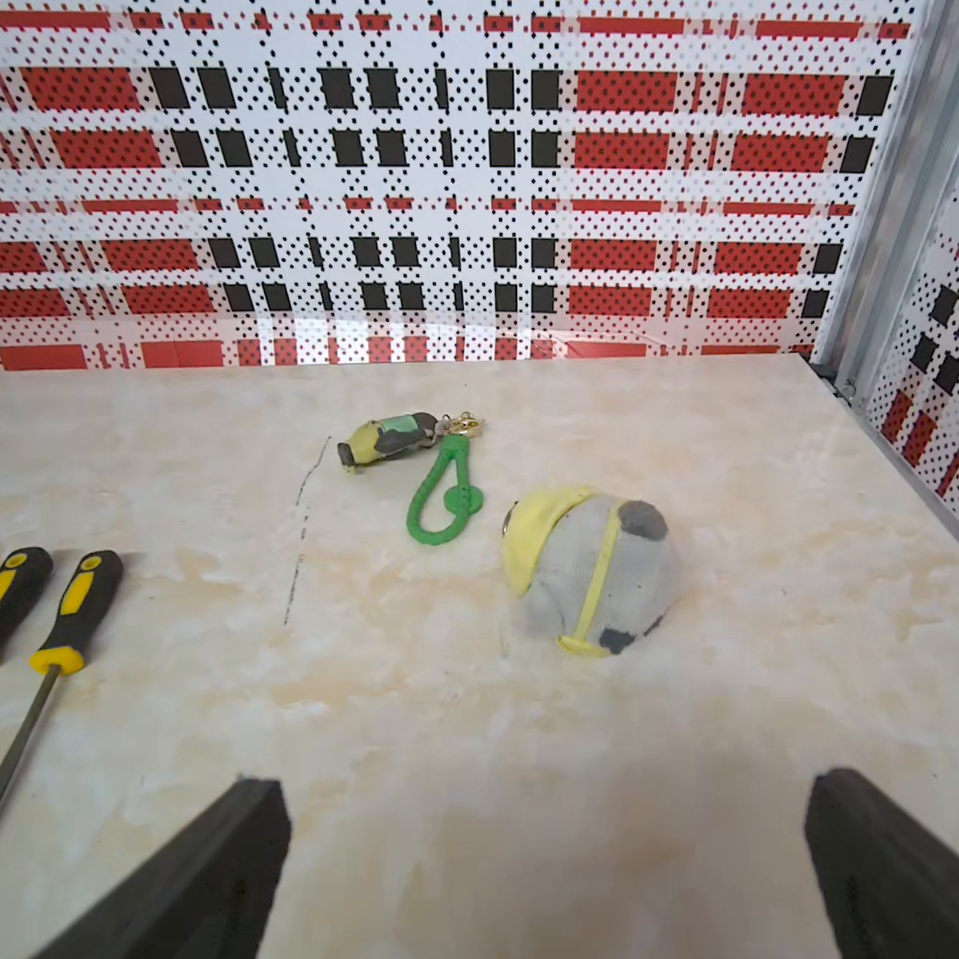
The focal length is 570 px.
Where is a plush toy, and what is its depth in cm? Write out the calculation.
Location: (588, 552)
Endpoints: (505, 571), (678, 571)
Span in the image = 678 - 505 = 173 px
Physical span ≈ 7.2 cm
Distance from the camera = focal length × physical span / span in the image = 570 × 7.2 / 173 = 23.7 cm
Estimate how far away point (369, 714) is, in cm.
22.9
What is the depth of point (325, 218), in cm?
43.6
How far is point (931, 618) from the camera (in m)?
0.270
